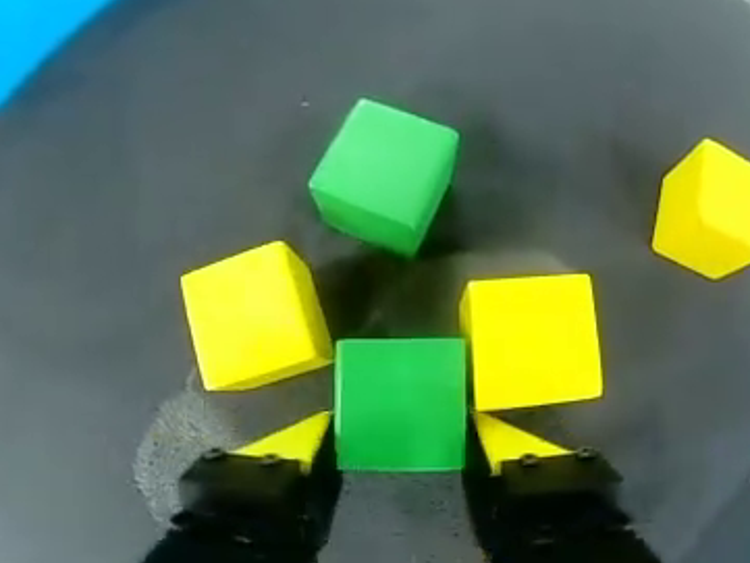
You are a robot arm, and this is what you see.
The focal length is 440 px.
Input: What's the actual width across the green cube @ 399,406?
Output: 1.1 in
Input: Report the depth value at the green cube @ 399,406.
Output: 3.6 in
